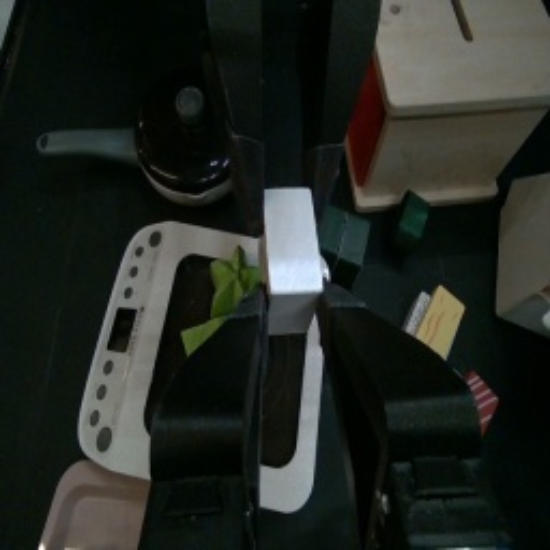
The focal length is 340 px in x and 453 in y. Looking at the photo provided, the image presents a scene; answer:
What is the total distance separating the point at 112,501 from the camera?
10.34 inches
